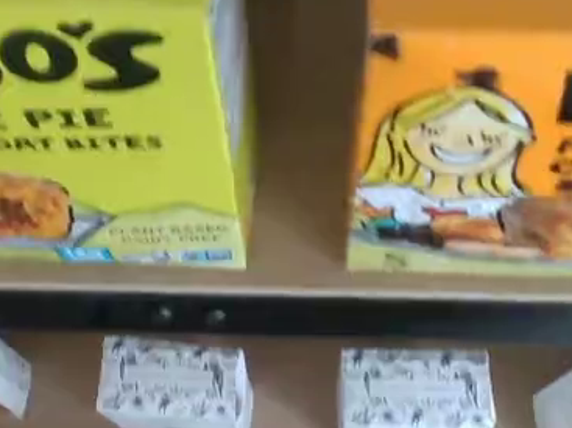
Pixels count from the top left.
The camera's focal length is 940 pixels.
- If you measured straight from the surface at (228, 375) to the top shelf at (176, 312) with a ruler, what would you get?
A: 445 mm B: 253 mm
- A
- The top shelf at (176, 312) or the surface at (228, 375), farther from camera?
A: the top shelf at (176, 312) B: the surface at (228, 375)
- B
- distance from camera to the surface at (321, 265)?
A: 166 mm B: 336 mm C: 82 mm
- B
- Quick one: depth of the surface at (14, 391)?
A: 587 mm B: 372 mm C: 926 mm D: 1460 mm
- C
